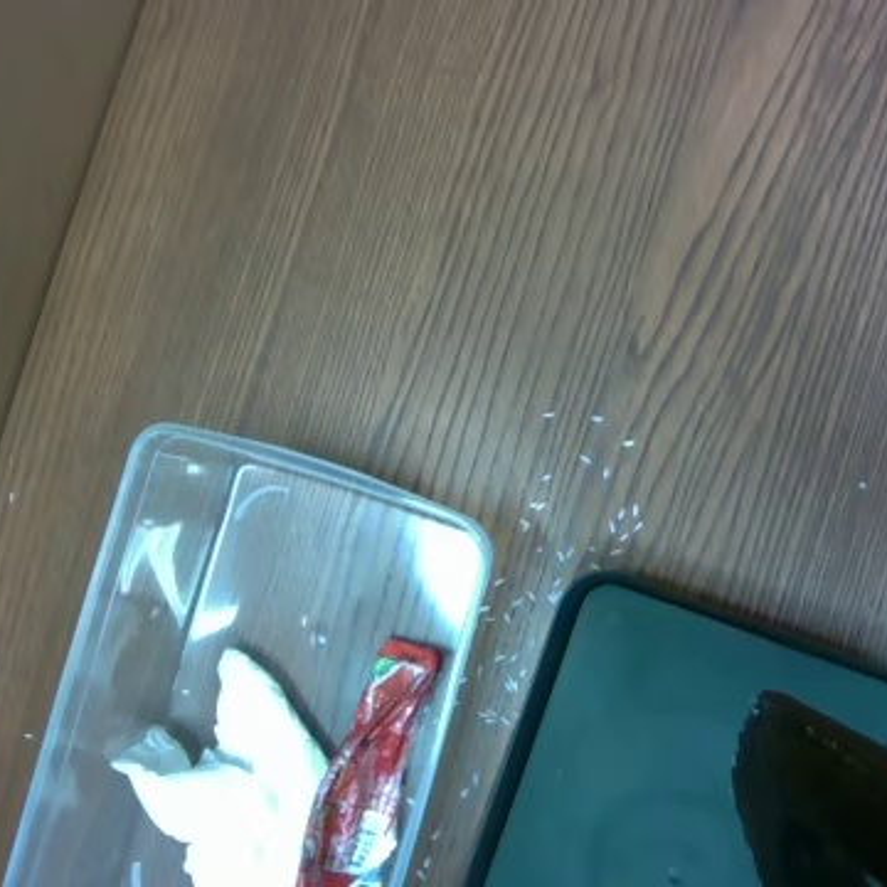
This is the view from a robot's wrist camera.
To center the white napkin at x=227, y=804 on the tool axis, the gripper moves 6.6 cm to the left and 27.9 cm down.
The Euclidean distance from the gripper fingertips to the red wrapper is 35.5 cm.
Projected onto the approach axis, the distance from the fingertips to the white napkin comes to 23.0 cm.
